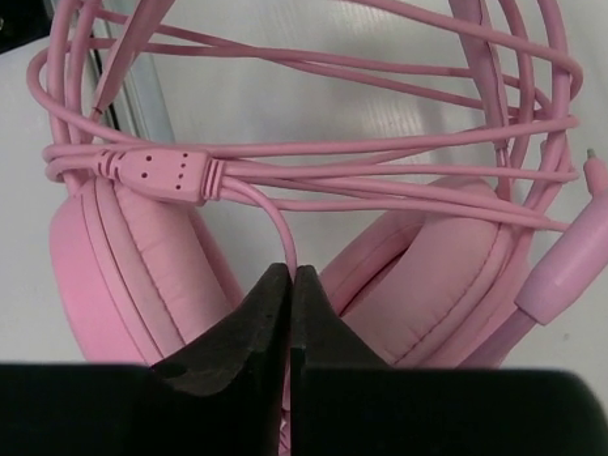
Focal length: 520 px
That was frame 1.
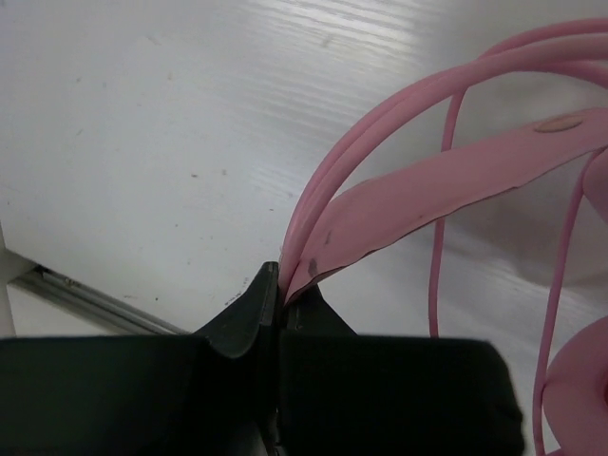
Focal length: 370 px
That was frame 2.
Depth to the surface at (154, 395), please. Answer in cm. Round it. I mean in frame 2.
Looks like 3 cm.
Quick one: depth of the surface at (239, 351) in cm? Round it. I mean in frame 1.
The depth is 8 cm.
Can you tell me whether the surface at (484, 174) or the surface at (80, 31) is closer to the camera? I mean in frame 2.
The surface at (484, 174) sits closer.
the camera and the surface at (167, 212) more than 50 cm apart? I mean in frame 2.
No
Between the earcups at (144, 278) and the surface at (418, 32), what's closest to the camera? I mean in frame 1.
The earcups at (144, 278), by the look of it.
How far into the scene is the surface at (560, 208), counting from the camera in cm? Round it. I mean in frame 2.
21 cm from the camera.
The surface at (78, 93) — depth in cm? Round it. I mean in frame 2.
Maybe 28 cm.
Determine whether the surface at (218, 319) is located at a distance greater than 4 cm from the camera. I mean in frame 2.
Yes
